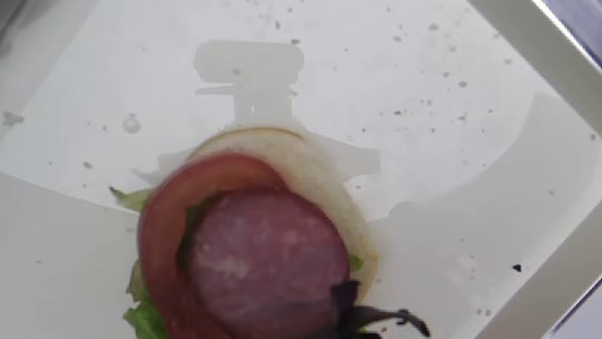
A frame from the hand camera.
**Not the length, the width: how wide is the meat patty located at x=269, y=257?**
That'd be about 5.9 cm.

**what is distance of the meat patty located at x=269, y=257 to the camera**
About 18.7 cm.

